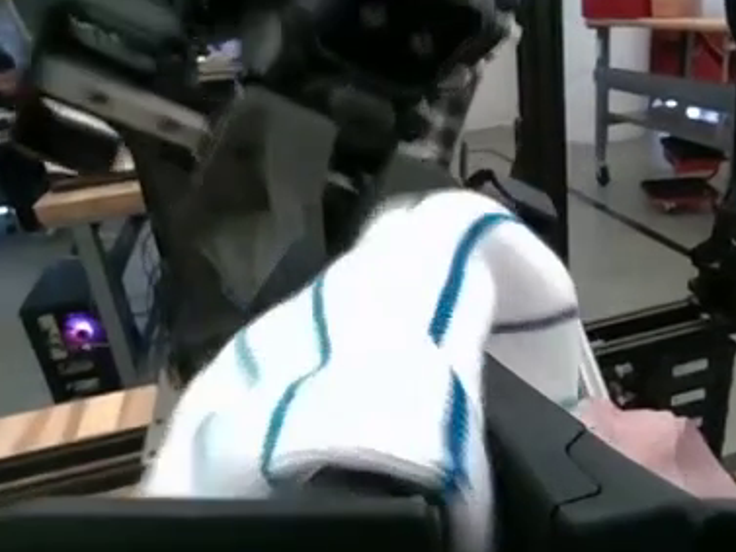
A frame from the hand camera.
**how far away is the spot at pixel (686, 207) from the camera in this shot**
10.5 feet

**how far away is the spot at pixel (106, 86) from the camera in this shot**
0.6 feet

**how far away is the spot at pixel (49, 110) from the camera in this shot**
0.6 feet

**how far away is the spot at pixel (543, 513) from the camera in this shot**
0.2 feet

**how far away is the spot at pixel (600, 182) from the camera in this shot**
12.0 feet

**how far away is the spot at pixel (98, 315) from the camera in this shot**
6.8 feet

